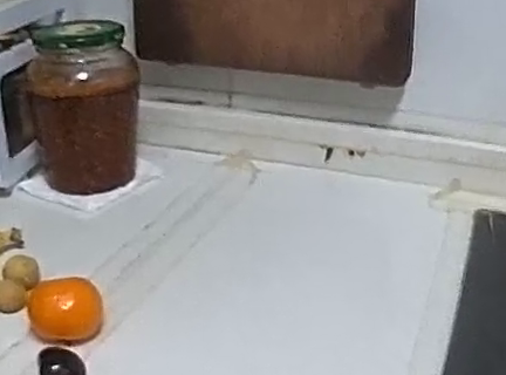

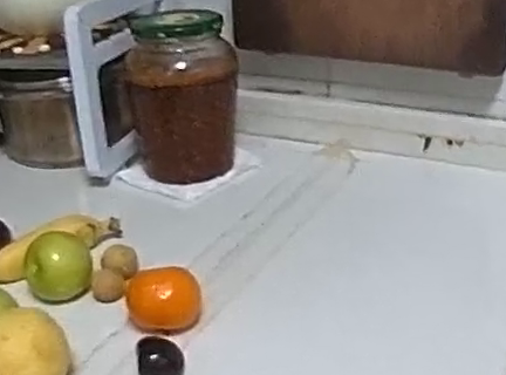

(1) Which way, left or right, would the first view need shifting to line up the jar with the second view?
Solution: right
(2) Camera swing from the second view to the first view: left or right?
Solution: right
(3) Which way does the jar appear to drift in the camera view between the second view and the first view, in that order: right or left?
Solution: left
